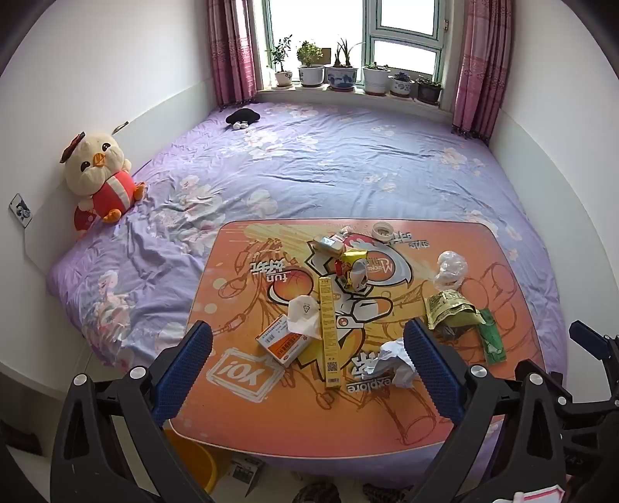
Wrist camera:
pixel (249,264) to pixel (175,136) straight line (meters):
1.476
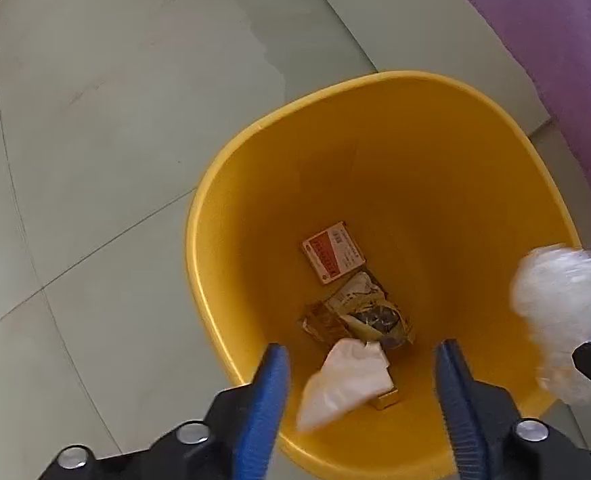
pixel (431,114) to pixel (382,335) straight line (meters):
0.213
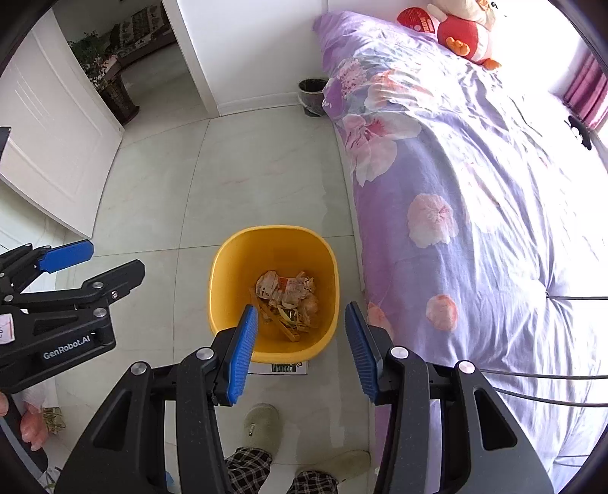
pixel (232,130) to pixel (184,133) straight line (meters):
0.311
